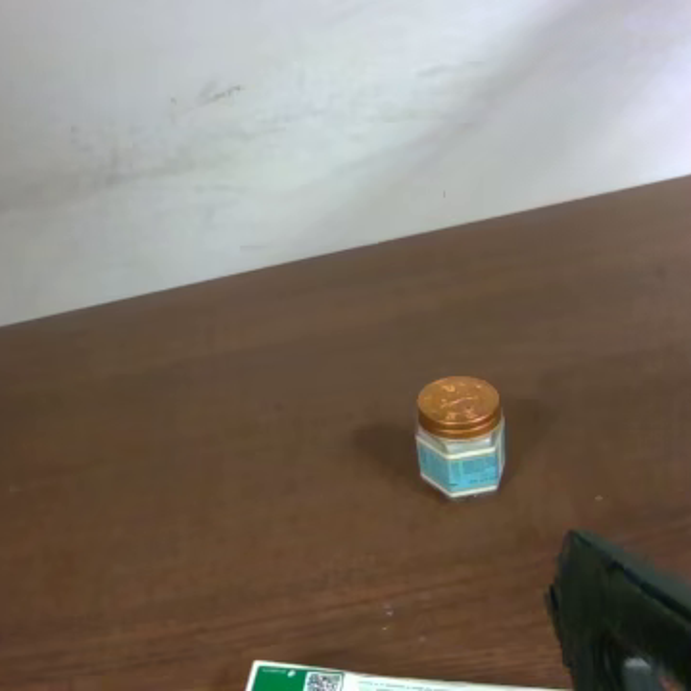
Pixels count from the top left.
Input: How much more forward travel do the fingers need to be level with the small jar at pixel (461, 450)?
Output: The small jar at pixel (461, 450) lies ahead of the gripper tips, along the gripper axis, by 17.7 cm.
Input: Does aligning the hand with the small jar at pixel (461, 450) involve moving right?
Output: Yep.
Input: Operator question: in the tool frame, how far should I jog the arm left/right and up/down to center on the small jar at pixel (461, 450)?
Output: The alignment correction needed for the small jar at pixel (461, 450) in the gripper's frame is 9.9 cm right and 10.4 cm down.
